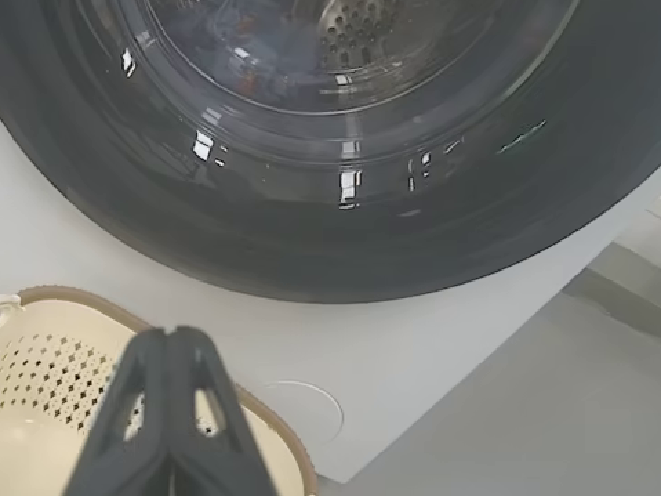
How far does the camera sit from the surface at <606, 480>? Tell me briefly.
From the lens, the surface at <606, 480> is about 1.061 metres away.
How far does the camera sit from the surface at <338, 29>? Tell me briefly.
From the lens, the surface at <338, 29> is about 0.491 metres away.
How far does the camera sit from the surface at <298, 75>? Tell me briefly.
From the lens, the surface at <298, 75> is about 0.503 metres away.
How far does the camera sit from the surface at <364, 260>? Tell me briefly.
From the lens, the surface at <364, 260> is about 0.496 metres away.
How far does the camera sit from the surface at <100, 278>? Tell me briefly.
From the lens, the surface at <100, 278> is about 0.546 metres away.
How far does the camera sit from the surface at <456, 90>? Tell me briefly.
From the lens, the surface at <456, 90> is about 0.493 metres away.
